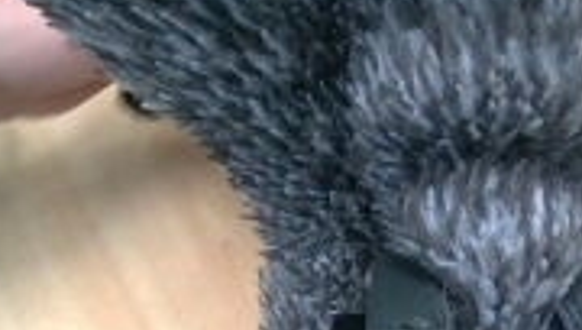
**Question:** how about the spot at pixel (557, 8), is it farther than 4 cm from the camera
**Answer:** Yep.

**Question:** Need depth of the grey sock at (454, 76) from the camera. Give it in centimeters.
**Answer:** 8.4 cm.

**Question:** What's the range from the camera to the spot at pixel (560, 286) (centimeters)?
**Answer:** 8.0 cm.

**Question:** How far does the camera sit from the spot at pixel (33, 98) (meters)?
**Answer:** 0.301 m.

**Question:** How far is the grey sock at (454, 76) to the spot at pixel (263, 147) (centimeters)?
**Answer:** 2.9 cm.

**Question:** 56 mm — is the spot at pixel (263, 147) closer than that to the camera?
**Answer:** Nope.

